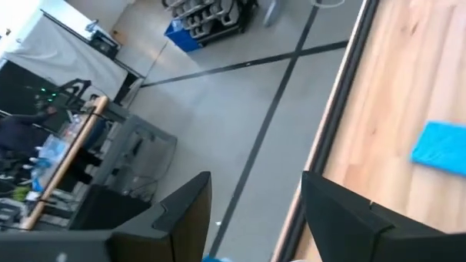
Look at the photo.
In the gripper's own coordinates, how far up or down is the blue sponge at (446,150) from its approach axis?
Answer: 6.7 cm down
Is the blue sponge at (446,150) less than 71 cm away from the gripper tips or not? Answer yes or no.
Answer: yes
